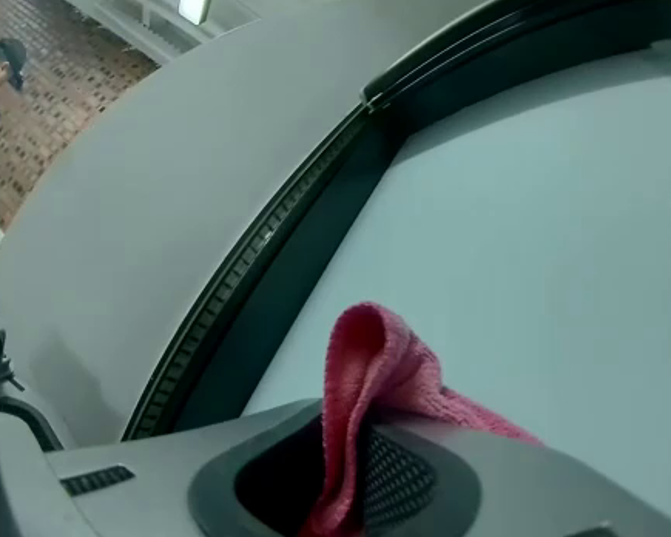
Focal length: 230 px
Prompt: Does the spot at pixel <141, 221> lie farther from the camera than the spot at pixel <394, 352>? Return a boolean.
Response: true

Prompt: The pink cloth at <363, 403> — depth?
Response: 8.0 cm

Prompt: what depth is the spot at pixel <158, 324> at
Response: 24.5 cm

